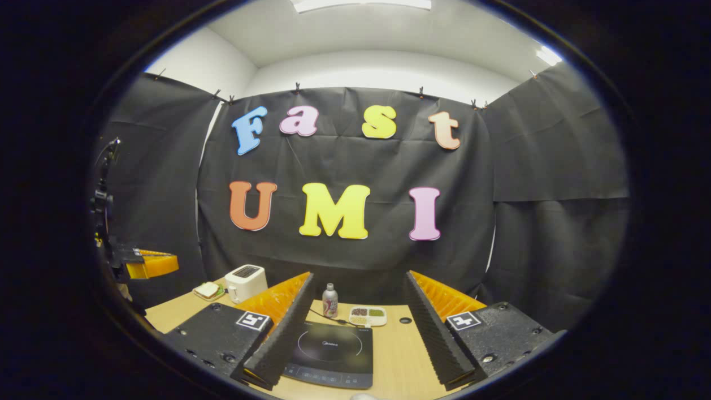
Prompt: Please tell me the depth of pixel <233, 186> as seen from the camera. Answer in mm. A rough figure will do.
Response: approximately 921 millimetres

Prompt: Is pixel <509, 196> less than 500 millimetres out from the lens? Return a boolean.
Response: false

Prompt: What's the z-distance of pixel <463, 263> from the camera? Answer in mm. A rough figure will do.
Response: approximately 821 millimetres

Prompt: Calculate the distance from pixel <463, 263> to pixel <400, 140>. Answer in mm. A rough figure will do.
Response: approximately 868 millimetres

